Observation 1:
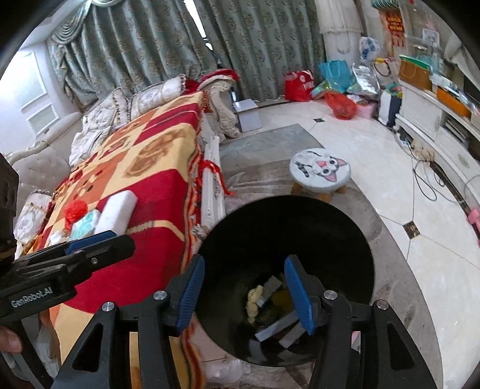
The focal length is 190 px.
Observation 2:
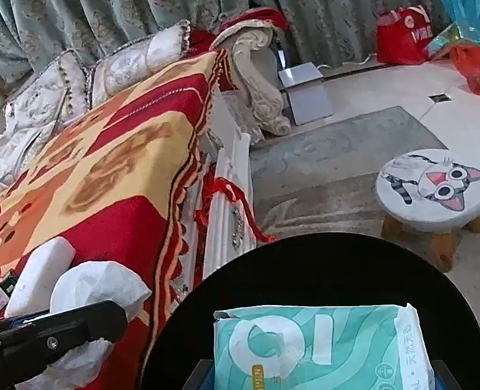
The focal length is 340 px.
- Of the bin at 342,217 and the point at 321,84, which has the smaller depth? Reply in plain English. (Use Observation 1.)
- The bin at 342,217 is closest.
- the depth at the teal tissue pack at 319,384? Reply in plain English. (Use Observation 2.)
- Its depth is about 0.09 m.
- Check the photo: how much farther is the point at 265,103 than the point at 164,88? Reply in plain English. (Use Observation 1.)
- Something like 0.54 m.
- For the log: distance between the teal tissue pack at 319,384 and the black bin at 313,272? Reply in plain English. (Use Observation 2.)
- 0.15 m or so.
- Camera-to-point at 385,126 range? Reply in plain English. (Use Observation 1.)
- Its depth is about 1.09 m.
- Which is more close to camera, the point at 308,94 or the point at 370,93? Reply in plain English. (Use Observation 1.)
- It looks like the point at 370,93 is nearer.
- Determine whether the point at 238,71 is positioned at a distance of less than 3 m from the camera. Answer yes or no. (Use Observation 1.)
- Yes.
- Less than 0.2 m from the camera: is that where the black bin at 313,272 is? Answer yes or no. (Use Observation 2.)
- No.
